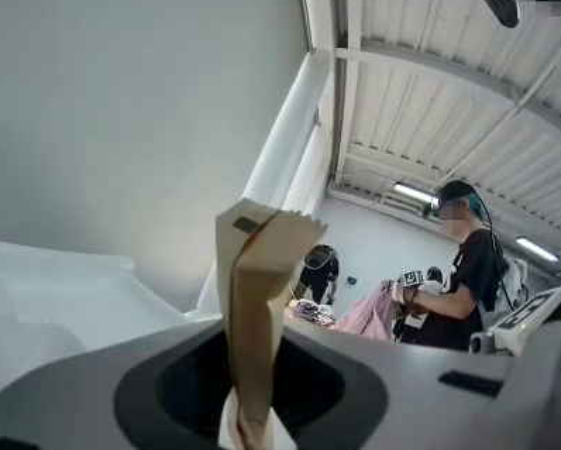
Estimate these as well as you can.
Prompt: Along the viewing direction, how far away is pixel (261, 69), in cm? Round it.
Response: Its depth is about 90 cm.

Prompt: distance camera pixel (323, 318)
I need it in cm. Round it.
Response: Estimated at 192 cm.

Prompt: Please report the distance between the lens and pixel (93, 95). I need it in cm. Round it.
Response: Approximately 30 cm.

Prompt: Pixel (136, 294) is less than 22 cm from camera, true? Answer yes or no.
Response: no

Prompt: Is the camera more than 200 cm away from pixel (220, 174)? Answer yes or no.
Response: no

